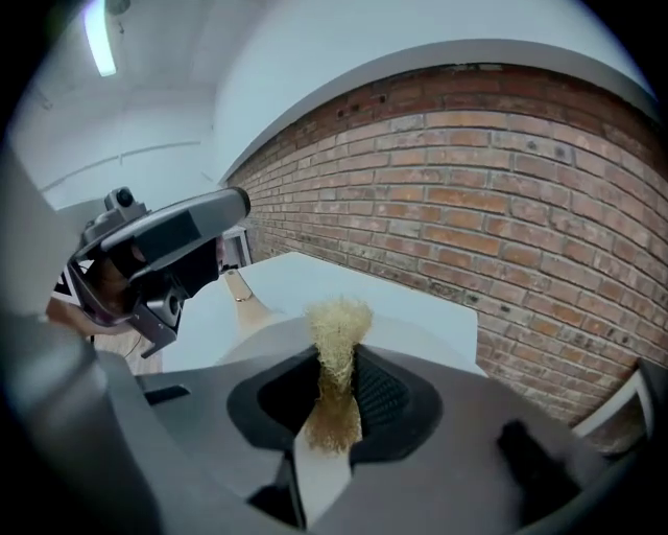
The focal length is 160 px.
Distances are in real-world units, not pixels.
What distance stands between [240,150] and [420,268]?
1.505m

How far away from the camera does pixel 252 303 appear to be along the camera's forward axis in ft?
0.735

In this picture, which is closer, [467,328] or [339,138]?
[467,328]

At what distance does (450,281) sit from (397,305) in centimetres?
23.0

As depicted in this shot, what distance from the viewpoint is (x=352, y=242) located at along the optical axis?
70.2 cm

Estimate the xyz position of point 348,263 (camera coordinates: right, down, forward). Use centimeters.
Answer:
(5.8, -1.4, 76.0)

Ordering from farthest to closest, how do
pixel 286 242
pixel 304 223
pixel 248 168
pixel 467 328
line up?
pixel 248 168 → pixel 286 242 → pixel 304 223 → pixel 467 328

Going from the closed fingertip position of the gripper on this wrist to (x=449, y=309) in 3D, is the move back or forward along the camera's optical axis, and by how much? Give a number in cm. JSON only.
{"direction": "forward", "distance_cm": 25.2}

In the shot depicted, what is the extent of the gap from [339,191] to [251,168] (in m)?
1.199

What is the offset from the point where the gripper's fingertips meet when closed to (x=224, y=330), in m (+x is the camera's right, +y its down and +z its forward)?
(-0.259, 0.100, 0.209)

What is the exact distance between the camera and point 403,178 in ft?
1.516

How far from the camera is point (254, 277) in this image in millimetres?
560

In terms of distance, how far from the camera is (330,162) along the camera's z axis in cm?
64.4

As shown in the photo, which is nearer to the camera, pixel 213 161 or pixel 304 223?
pixel 304 223

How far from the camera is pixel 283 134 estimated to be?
2.630ft

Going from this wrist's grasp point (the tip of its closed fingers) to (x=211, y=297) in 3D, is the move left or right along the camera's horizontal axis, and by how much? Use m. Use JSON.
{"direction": "left", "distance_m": 0.399}

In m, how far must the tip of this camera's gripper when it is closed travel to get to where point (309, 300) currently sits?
0.335

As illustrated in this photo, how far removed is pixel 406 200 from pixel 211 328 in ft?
2.238

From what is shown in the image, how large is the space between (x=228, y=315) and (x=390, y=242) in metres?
0.581

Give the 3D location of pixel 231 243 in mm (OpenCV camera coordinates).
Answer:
(-1496, -326, 1991)

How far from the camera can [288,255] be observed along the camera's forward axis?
0.771 m

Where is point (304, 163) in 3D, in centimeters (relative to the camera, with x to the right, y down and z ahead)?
(-17.5, -56.5, 76.3)

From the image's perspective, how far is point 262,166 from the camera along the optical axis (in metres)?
1.097

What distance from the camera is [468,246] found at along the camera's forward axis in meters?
0.389

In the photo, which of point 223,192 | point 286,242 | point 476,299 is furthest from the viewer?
point 286,242

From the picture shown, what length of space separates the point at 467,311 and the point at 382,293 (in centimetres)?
24.3

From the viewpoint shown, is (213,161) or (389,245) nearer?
(389,245)
